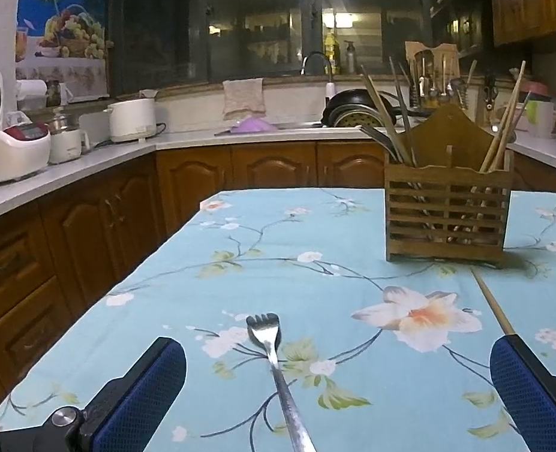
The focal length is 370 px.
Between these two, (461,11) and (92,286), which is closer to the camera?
(92,286)

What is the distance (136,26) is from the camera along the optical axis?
2.050 meters

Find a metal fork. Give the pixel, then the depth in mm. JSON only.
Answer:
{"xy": [285, 394], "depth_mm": 235}

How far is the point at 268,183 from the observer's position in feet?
4.934

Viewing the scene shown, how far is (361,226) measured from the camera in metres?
0.531

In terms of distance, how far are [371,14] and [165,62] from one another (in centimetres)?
127.5

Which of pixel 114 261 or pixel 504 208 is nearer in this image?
pixel 504 208

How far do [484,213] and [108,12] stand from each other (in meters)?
2.567

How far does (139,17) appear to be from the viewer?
203.0cm

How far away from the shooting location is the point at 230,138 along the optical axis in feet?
4.811

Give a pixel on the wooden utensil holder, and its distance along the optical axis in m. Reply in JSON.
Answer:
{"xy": [447, 216], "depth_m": 0.380}

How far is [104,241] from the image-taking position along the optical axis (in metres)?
1.211

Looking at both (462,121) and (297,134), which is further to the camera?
(297,134)

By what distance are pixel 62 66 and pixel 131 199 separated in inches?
41.59

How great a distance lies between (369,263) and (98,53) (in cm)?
232.6

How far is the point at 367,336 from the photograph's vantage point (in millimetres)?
290

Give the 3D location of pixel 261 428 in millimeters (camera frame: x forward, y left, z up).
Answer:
(208, 14, -126)

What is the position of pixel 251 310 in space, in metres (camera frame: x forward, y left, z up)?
(0.343, 0.027, -0.079)

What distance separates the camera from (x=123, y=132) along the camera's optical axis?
1.725 m
